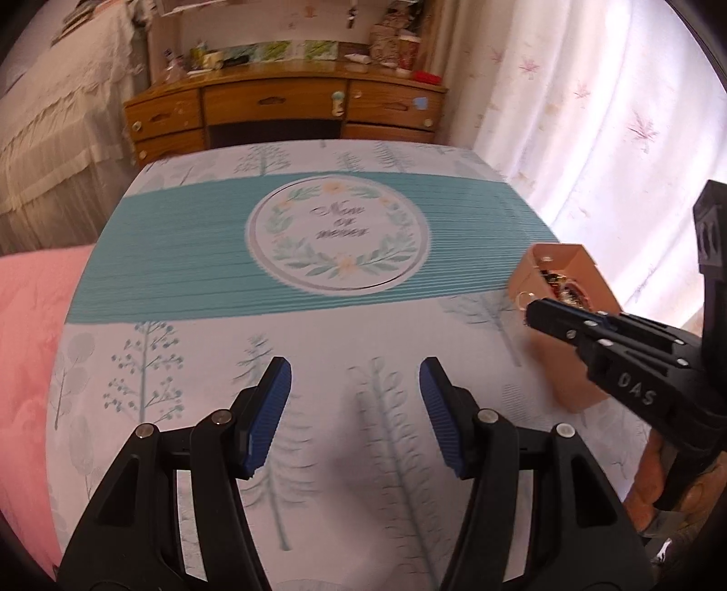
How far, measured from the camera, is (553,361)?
0.200 metres

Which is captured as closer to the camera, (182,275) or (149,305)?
(149,305)

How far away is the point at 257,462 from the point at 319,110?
3.203 feet

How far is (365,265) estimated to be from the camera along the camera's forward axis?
10.47 inches

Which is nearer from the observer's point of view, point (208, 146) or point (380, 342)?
point (380, 342)

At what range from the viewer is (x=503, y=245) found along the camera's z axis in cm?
31.6

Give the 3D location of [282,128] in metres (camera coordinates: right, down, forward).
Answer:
(-0.253, -0.544, 0.830)

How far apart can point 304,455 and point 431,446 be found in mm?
87

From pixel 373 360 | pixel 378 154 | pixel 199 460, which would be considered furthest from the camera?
pixel 378 154

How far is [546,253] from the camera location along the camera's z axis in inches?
10.42

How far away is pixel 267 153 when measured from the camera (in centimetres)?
40.0

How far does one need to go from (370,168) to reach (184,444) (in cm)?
40.7

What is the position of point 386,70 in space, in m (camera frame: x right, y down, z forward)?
(0.122, -0.876, 0.880)

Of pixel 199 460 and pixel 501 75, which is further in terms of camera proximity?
pixel 501 75

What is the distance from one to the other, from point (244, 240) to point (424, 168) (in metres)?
0.307

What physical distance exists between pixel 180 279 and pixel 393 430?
229mm

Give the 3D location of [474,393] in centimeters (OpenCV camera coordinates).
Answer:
(9.2, 8.4, 19.4)

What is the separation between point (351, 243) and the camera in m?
0.284

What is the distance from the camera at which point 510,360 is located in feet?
0.706

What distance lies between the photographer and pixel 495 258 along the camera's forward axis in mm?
297

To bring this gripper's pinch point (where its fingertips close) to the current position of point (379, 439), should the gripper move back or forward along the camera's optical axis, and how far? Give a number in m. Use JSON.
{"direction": "forward", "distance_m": 0.038}

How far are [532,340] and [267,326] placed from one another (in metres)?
0.244

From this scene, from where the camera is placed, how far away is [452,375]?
7.98 inches

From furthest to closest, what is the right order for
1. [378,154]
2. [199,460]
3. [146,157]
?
[146,157] > [378,154] > [199,460]

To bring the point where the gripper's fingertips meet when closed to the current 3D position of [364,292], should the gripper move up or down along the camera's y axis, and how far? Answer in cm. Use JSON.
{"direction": "up", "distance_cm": 2.9}

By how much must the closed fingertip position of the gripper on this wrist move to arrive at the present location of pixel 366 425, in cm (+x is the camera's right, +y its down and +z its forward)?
(0.7, 6.0, 4.4)

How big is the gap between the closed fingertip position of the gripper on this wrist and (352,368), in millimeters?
74
